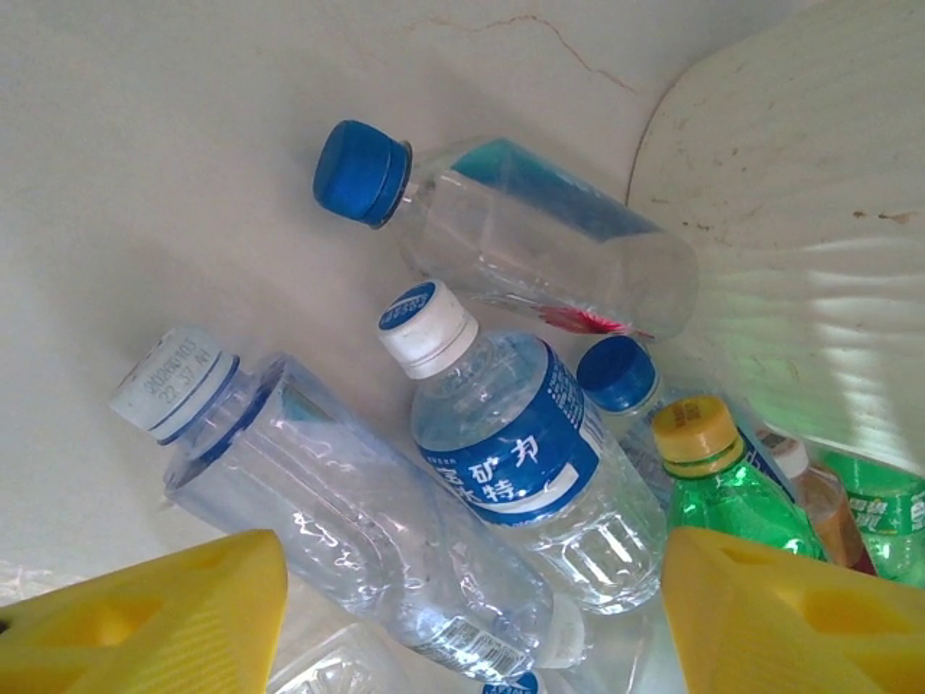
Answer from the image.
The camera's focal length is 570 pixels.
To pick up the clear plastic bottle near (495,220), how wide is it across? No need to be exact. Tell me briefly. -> Probably around 55 millimeters.
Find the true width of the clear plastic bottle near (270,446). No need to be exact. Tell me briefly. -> Around 50 millimeters across.
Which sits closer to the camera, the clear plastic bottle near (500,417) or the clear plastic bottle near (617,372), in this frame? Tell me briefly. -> Going with the clear plastic bottle near (500,417).
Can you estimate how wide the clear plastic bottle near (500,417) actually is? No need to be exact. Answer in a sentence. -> I'd put it at 58 millimeters.
